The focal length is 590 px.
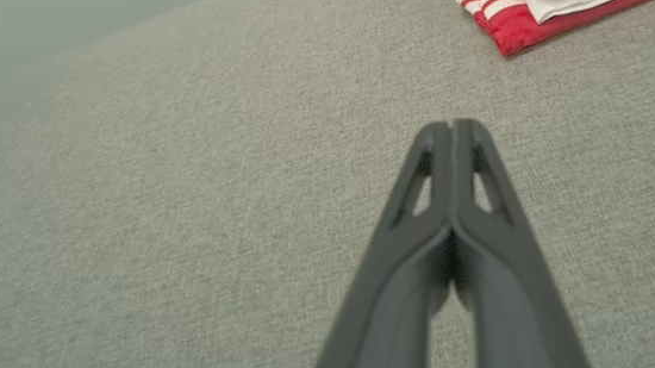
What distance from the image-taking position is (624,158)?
0.21 meters

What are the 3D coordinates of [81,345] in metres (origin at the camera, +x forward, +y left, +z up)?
(0.286, 0.102, -0.067)

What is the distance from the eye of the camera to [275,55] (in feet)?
1.23

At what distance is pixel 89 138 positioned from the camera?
407 mm

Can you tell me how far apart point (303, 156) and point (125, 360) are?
4.34 inches

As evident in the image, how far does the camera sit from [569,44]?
25.8 centimetres

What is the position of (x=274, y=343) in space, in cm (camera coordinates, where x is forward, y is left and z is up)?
(24.0, 1.8, -5.9)

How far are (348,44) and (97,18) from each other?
741 mm

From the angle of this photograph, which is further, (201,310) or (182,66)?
(182,66)

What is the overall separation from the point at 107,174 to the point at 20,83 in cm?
26.0

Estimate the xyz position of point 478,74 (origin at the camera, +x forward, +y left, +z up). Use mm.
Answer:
(275, -72, 52)

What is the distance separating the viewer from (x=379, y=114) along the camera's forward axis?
0.29 m

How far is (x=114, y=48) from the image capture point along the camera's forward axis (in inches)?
20.63

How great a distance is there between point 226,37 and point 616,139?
292 mm

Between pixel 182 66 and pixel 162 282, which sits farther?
pixel 182 66

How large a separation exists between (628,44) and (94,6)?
88.6cm

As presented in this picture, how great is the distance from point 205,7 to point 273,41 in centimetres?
14.6

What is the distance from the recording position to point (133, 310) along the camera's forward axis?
284mm

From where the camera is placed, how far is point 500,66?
0.27 meters

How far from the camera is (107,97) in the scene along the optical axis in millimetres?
440
